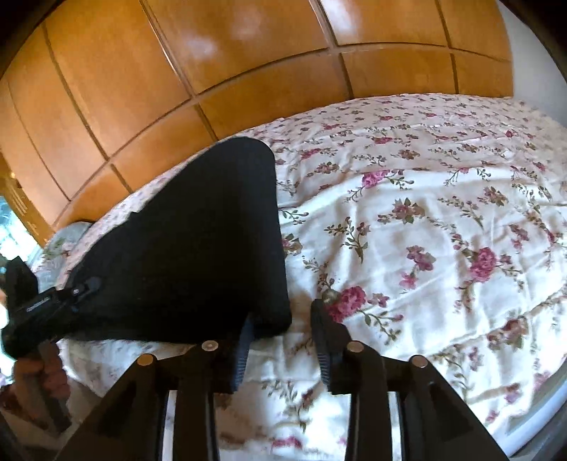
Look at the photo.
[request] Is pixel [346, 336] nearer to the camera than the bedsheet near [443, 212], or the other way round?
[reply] Pixel [346, 336]
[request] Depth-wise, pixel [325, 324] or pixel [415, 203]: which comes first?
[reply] Pixel [325, 324]
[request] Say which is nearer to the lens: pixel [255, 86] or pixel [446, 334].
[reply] Pixel [446, 334]
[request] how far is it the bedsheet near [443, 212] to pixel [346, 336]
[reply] About 12.6 cm
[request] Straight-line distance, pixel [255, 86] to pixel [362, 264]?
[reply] About 53.6 cm
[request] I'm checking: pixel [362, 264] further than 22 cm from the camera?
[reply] No
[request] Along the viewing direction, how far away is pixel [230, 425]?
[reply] About 9.7 cm
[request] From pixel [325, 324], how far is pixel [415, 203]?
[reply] About 12.3 cm
